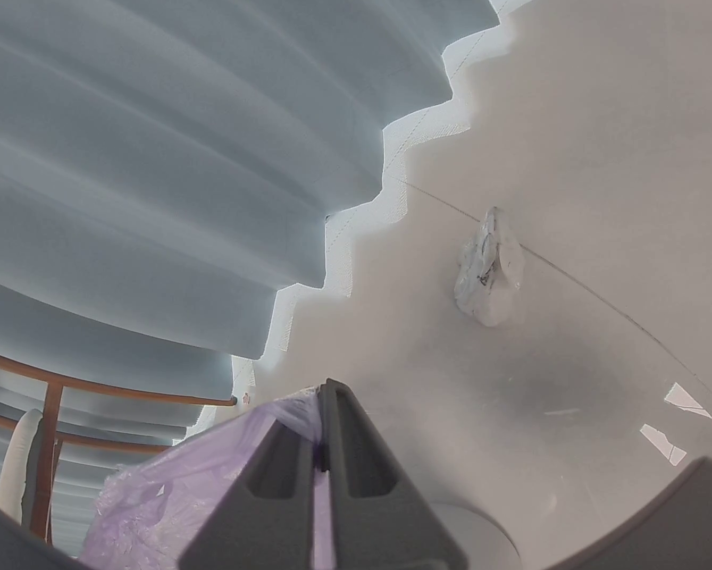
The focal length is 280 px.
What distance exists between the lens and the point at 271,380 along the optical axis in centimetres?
52.4

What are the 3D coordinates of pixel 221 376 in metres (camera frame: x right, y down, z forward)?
(-0.297, 0.214, 0.563)

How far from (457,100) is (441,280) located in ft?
1.044

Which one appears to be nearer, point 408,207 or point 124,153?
point 124,153

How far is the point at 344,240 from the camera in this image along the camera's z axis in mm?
498

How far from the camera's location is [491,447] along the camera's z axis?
256mm

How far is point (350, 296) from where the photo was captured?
449mm

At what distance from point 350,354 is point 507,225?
0.282m

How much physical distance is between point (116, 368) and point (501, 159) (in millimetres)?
729

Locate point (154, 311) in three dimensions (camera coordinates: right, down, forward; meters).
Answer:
(-0.324, 0.051, 0.375)

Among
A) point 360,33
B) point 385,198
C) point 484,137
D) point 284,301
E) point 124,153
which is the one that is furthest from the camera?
point 284,301

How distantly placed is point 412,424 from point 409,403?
0.082 feet

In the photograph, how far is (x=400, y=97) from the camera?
37.7 centimetres

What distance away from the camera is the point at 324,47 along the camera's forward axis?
30.2cm

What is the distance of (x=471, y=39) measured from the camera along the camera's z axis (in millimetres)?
397

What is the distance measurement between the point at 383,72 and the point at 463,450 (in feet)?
1.653

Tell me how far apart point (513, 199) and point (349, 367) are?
323mm

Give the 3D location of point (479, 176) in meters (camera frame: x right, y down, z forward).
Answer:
(0.174, -0.145, 0.345)

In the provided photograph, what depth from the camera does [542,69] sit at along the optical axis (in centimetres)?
29.4

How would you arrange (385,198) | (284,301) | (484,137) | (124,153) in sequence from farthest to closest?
(284,301)
(385,198)
(484,137)
(124,153)

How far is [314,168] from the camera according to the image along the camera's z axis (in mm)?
361

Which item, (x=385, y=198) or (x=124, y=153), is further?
(x=385, y=198)

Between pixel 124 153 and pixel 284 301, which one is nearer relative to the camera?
pixel 124 153
